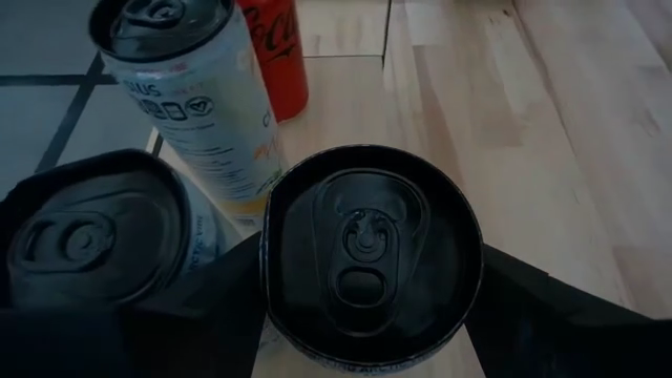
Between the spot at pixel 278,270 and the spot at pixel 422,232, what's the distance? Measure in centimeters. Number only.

3.6

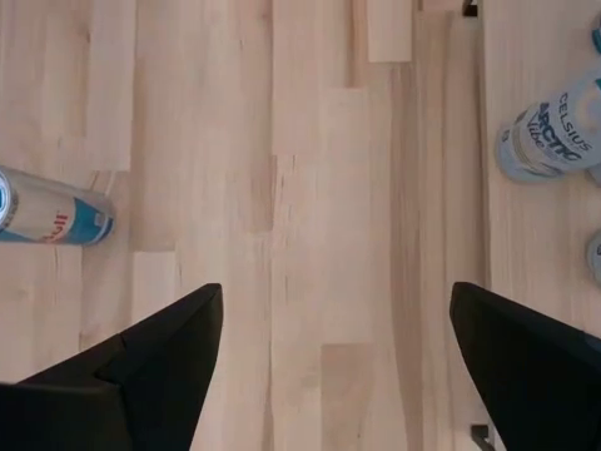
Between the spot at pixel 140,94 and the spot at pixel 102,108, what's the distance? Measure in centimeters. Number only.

4.1

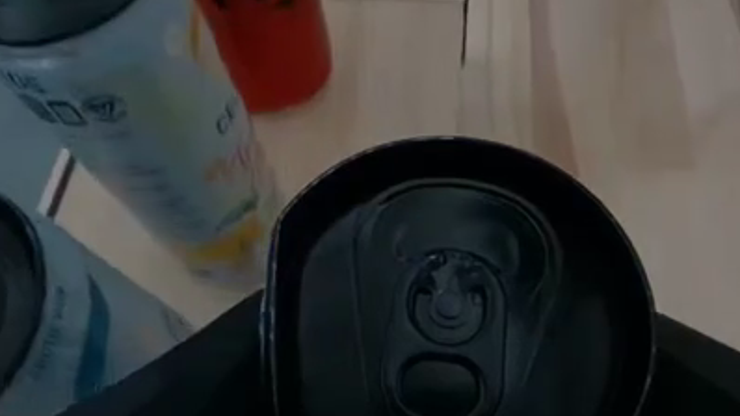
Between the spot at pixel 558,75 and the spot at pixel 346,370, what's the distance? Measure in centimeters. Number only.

34.0

